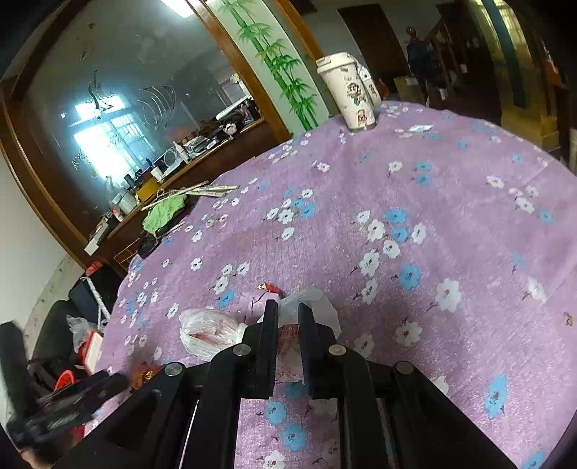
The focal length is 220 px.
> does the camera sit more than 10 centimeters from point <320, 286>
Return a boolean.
true
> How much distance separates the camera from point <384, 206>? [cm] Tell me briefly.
Measured from the camera, point <384, 206> is 22.9 centimeters away.
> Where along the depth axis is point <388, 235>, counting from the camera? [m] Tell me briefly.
In camera coordinates, point <388, 235> has a depth of 0.199 meters.
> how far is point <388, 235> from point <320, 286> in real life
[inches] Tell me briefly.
Going straight from point <320, 286> to point <388, 235> covers 3.3 inches.
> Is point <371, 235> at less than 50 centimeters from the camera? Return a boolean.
true
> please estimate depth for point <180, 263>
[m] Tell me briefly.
The distance from the camera to point <180, 263> is 0.374 meters.
